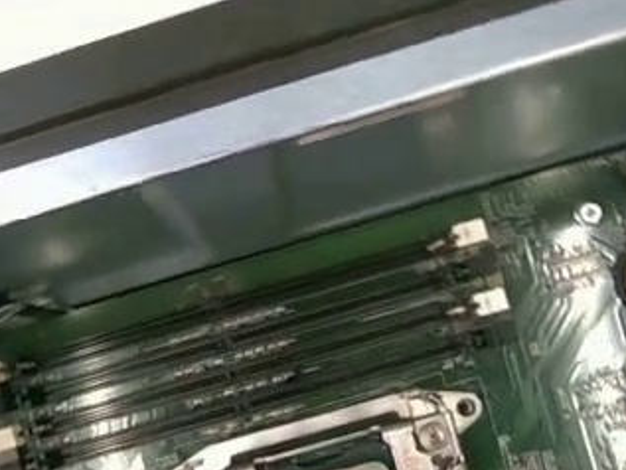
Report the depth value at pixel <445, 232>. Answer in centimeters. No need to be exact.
Approximately 24cm.
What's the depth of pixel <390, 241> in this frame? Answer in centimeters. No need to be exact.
Approximately 25cm.
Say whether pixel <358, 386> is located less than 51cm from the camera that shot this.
Yep.
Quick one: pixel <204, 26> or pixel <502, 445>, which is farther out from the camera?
Pixel <502, 445>.
